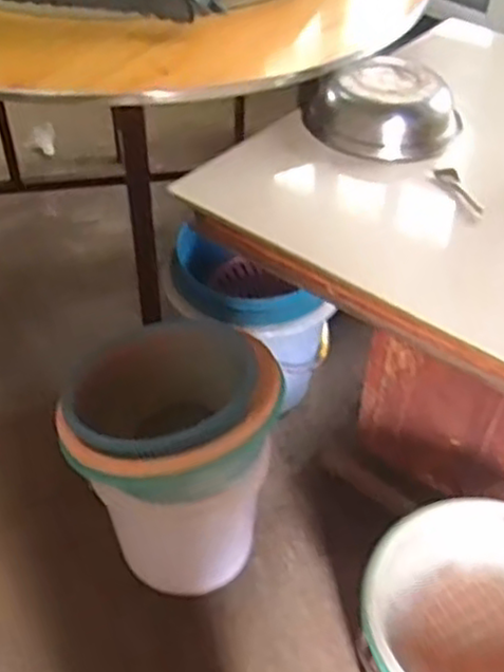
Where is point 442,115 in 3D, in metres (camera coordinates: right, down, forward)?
(0.286, -0.324, 1.125)

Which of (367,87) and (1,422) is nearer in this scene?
(367,87)

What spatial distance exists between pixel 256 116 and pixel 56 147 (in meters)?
0.76

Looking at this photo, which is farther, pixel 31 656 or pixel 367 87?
pixel 31 656

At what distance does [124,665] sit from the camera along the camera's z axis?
47.78 inches

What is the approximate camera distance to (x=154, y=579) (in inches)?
49.95

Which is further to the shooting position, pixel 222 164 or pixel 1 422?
pixel 1 422

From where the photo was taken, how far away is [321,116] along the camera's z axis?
1123 millimetres

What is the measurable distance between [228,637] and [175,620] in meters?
0.10

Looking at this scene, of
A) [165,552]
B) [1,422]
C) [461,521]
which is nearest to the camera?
[461,521]

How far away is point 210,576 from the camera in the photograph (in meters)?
1.23

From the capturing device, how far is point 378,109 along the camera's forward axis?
1.09 meters

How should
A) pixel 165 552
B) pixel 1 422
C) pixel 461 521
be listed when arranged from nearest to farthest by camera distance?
pixel 461 521 < pixel 165 552 < pixel 1 422

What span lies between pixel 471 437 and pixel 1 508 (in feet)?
2.98

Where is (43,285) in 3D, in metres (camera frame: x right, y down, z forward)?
(-0.512, -0.115, 1.847)

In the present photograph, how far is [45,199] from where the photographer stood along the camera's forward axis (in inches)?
82.72

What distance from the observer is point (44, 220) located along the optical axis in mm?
2018

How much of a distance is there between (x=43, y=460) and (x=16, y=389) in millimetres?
200

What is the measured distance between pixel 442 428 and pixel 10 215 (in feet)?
4.36

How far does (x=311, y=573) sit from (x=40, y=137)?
1534mm

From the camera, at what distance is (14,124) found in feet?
7.29

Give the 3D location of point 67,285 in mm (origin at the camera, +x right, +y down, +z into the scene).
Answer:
(-452, -115, 1835)

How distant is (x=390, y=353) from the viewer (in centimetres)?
124.2
